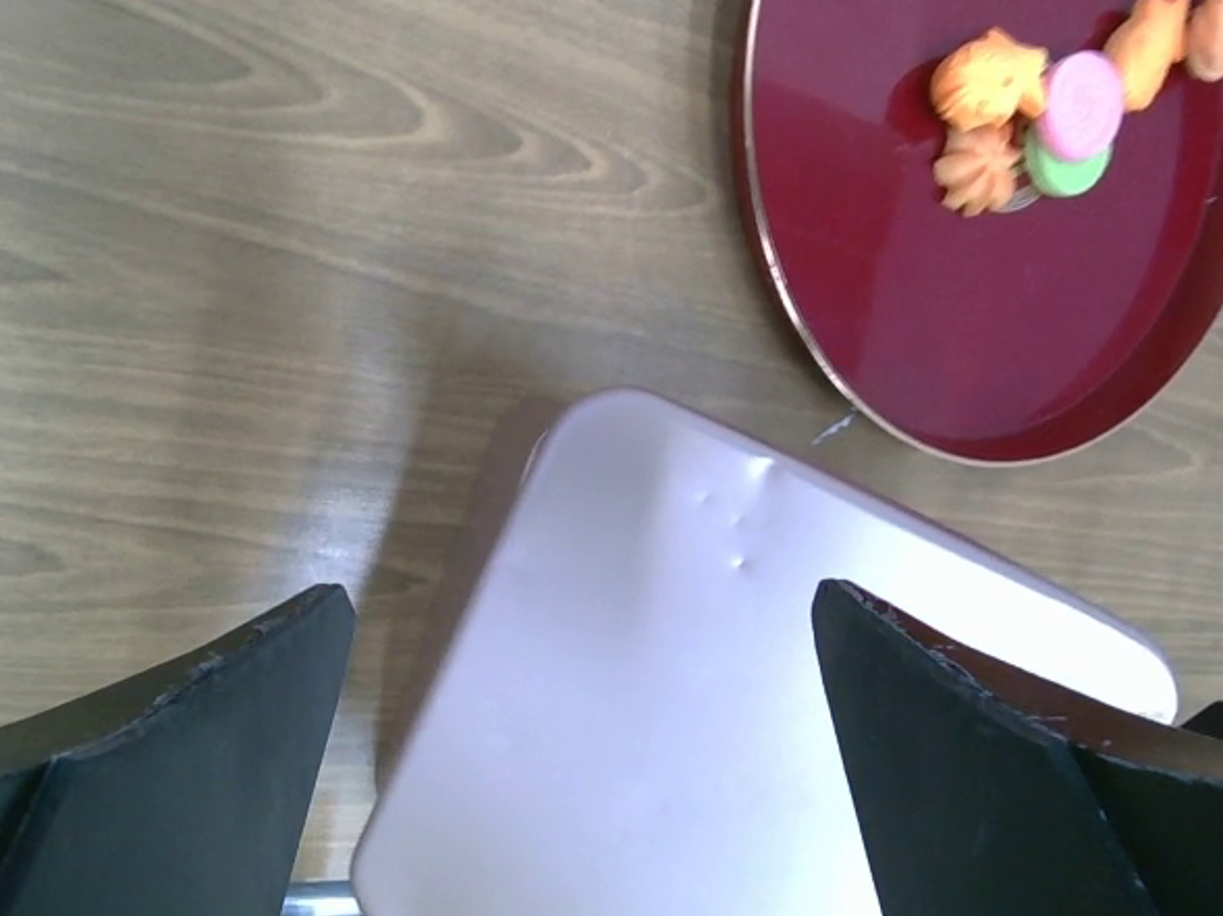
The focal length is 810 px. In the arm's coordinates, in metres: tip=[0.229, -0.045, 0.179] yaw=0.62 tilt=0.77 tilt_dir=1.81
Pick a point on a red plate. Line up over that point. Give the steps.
Red plate: pixel (999, 337)
Going straight down, the gripper lands at: (434, 469)
Offset right in the picture ≈ 0.269 m
Offset up in the picture ≈ 0.049 m
Picture right, in the arm's axes = (cos(yaw), sin(yaw)) = (cos(0.62), sin(0.62)) = (0.814, 0.581)
Picture up, in the arm's axes = (-sin(yaw), cos(yaw)) = (-0.581, 0.814)
Move = offset right * picture right + offset up * picture up = 0.269 * (0.814, 0.581) + 0.049 * (-0.581, 0.814) = (0.190, 0.196) m
Goal = tip + move = (0.229, -0.045) + (0.190, 0.196) = (0.419, 0.151) m
Length of the move = sqrt(0.190^2 + 0.196^2) = 0.273 m
Lined up to begin with (within 0.02 m)? 0.273 >= 0.02, so no
